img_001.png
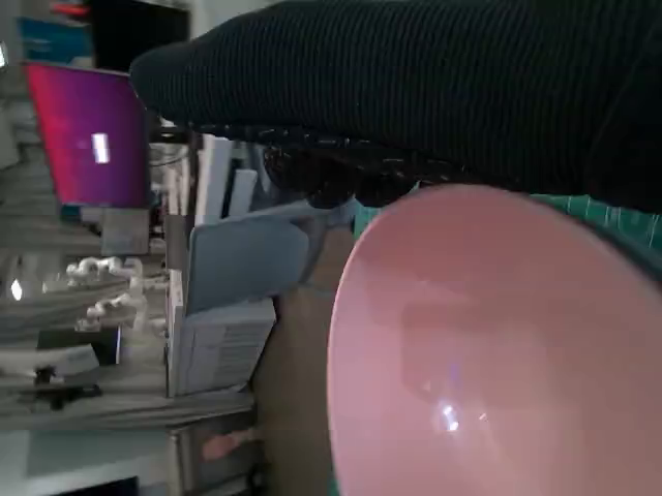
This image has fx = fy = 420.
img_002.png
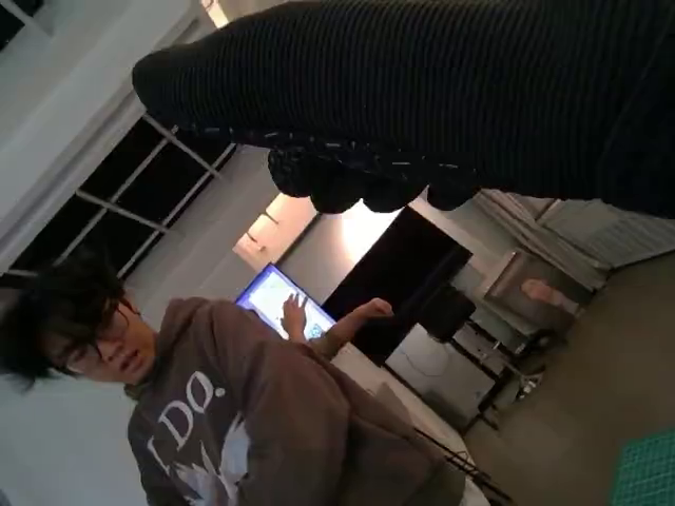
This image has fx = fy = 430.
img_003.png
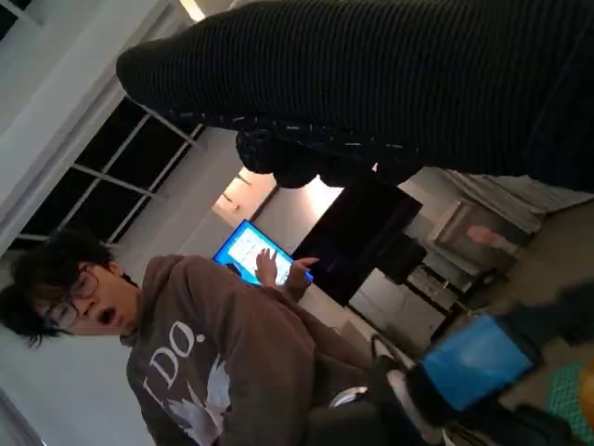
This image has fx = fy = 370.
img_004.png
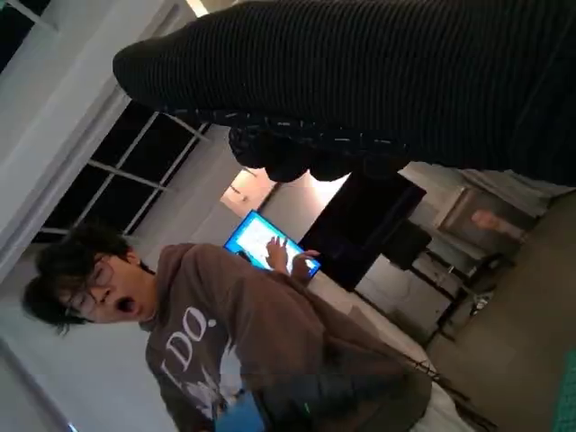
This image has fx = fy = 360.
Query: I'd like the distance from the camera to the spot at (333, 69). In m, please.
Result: 0.064 metres
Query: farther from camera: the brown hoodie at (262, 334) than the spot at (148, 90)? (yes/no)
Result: yes
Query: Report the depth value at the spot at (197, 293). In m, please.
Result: 0.727 metres
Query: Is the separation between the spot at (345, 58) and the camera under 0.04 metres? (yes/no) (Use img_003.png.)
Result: no
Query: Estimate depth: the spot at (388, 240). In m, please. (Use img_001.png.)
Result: 0.124 metres
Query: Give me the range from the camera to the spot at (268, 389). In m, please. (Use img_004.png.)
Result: 0.597 metres
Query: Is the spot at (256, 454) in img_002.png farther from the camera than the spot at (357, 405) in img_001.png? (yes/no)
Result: yes
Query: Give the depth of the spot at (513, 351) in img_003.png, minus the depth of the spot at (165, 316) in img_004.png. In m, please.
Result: -0.556 metres
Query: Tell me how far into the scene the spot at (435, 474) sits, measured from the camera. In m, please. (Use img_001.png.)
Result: 0.137 metres
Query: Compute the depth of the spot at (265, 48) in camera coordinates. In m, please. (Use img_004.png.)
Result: 0.068 metres
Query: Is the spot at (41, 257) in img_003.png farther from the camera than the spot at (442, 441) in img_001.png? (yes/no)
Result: yes
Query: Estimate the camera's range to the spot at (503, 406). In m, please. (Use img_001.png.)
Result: 0.133 metres
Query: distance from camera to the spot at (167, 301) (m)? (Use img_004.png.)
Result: 0.774 metres
